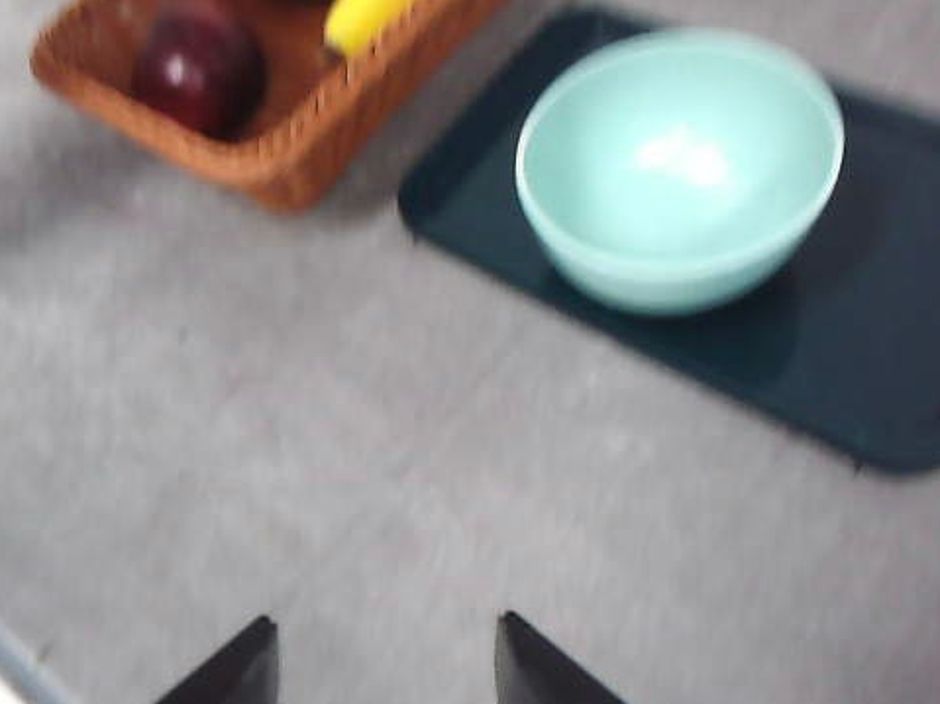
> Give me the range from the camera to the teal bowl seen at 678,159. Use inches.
about 15.7 in
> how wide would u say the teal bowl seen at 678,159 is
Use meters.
about 0.122 m
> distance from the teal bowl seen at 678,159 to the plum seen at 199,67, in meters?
about 0.234 m
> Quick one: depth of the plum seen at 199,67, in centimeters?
about 43.8 cm
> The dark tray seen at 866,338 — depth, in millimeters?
about 351 mm
